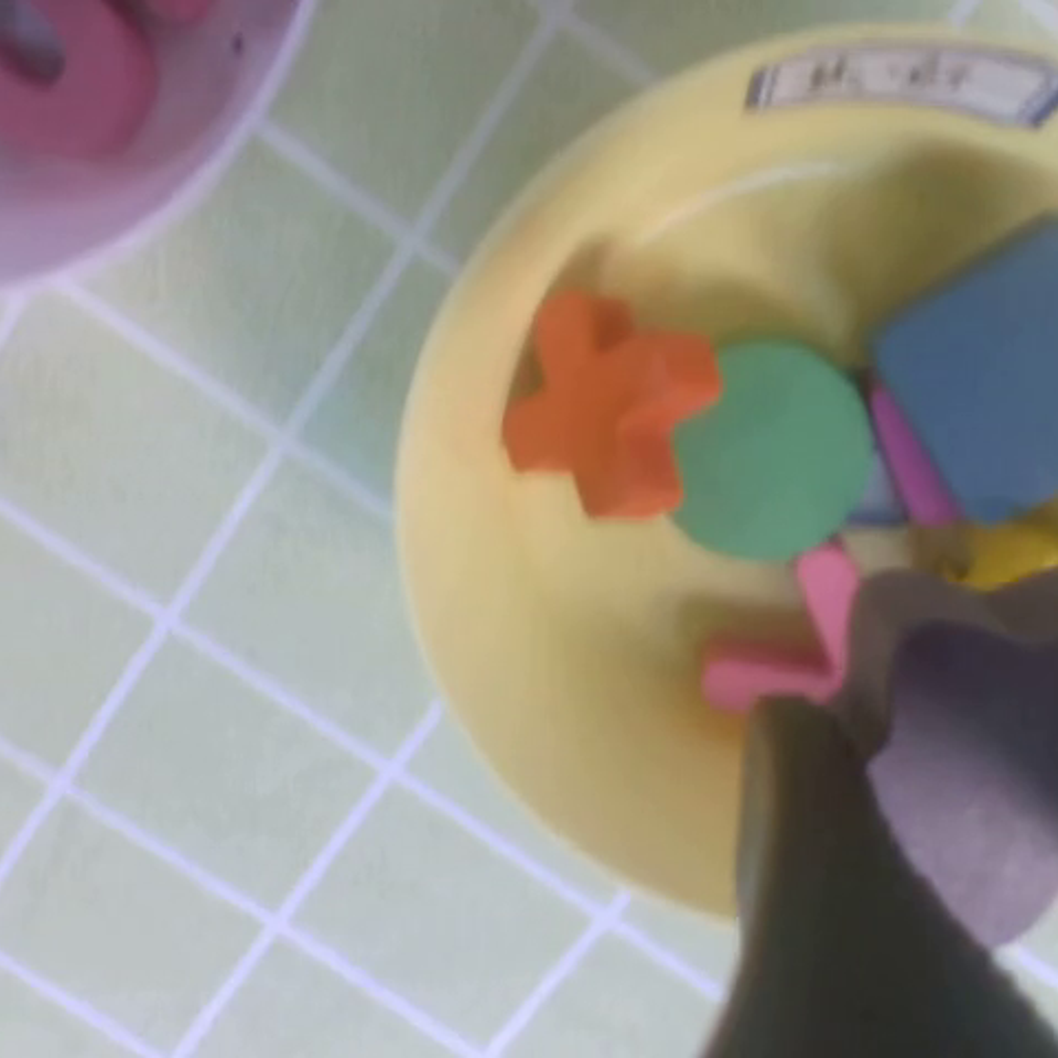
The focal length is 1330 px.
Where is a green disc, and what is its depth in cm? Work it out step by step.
Pixel: (774, 446)
Edge pixels: (778, 340), (778, 560)
Size in the image = 560 - 340 = 220 px
True size ≈ 3.5 cm
Depth = focal length × true size / size in the image = 1330 × 3.5 / 220 = 21.2 cm
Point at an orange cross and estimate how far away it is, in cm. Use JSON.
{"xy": [605, 408], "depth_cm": 20.4}
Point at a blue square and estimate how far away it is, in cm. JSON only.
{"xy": [1026, 369], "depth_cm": 19.3}
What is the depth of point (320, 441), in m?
0.234
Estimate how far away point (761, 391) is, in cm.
20.9
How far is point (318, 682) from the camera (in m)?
0.248
